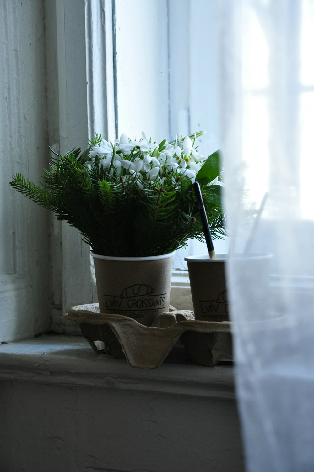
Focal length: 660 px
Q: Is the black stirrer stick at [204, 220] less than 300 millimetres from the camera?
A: No
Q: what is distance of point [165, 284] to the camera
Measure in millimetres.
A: From the viewpoint of this photo, point [165, 284] is 733 millimetres away.
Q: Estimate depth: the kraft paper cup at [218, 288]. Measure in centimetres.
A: From the viewpoint of this photo, the kraft paper cup at [218, 288] is 68.5 centimetres away.
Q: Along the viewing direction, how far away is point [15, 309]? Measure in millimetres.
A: Point [15, 309] sits 841 millimetres from the camera.
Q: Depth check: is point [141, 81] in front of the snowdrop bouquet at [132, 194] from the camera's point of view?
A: No
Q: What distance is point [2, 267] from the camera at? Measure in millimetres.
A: The distance from the camera to point [2, 267] is 831 millimetres.
